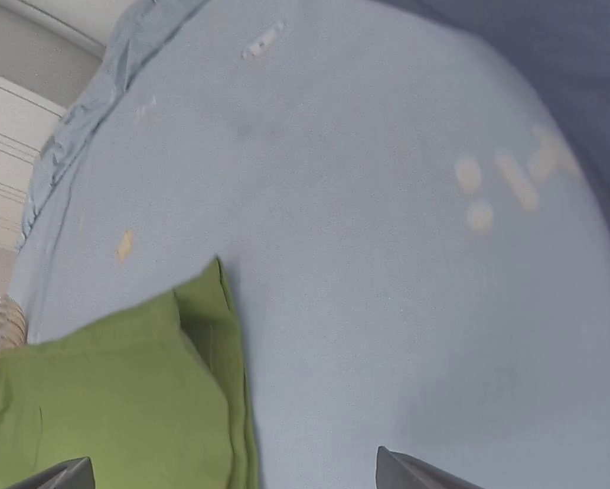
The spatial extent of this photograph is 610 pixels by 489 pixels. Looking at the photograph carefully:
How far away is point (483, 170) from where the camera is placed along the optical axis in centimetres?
11.8

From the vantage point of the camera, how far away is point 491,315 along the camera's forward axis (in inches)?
3.80

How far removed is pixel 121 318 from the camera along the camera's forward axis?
188mm

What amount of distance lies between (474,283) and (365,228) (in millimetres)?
50

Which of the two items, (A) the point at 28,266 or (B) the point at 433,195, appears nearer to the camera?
(B) the point at 433,195

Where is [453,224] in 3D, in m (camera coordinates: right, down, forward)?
(0.056, -0.009, 0.116)

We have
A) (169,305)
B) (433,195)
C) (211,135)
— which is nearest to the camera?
(433,195)

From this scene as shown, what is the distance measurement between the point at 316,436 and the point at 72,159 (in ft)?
2.97

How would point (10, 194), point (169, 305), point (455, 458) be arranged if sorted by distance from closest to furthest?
point (455, 458), point (169, 305), point (10, 194)

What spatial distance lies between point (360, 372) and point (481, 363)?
0.142 ft

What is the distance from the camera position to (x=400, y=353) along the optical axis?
10.7 centimetres

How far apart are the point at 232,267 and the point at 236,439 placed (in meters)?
0.09

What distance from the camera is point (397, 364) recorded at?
105mm

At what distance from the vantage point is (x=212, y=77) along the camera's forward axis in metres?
0.30

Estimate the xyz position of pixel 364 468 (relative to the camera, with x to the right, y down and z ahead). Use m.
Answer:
(0.026, 0.078, 0.093)

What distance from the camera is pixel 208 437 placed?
0.397ft

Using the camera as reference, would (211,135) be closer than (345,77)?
No

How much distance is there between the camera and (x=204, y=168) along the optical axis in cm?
23.3

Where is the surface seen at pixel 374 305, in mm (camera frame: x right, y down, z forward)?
(28, 23, 120)

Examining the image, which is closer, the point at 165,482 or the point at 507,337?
the point at 507,337

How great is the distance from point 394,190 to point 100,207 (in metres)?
0.39

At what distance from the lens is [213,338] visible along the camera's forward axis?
15.1 centimetres

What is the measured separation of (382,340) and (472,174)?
0.07 metres
